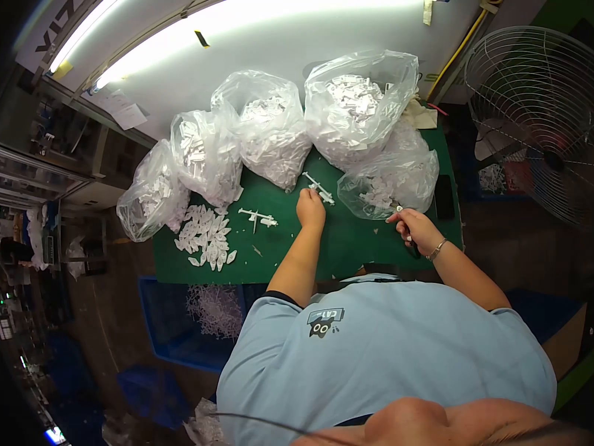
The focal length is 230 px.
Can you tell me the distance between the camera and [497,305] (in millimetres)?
283

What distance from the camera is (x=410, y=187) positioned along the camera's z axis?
0.582m

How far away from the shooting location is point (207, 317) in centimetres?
150.2

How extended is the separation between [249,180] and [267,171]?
10.5cm

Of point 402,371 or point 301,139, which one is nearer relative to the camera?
point 402,371

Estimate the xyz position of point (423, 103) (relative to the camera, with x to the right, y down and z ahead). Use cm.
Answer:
(45.9, -45.0, 67.0)

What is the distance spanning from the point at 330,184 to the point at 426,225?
1.136ft

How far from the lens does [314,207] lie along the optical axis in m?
0.572

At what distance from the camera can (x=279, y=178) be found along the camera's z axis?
69.7cm

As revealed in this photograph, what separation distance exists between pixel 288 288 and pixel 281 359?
7.85 inches

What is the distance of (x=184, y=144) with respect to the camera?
2.053 ft

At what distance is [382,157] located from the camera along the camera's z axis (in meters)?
0.552

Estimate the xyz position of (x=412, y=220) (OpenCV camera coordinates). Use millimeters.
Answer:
(234, -5, 423)

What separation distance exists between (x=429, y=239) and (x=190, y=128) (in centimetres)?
70.9

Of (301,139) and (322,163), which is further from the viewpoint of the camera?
(322,163)

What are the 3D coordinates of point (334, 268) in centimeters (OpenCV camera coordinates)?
(11.7, 14.2, 69.7)

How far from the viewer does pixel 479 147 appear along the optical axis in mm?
1049

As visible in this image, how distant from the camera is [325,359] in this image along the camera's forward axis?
0.218 metres

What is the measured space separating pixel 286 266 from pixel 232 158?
387 mm

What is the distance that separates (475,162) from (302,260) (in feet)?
4.333
